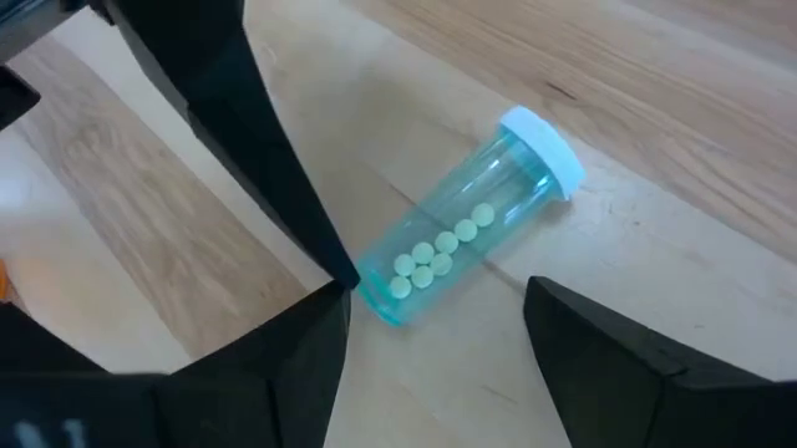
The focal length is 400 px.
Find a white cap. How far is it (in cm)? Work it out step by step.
Location: (544, 147)
Endpoints: (512, 108), (579, 185)
Size in pixels = √((579 − 512)² + (185 − 108)²) = 102 px
True size ≈ 2.8 cm
Depth = focal length × true size / size in pixels = 400 × 2.8 / 102 = 11.0 cm
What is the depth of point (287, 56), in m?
0.16
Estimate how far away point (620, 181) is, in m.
0.11
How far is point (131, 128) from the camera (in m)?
0.17
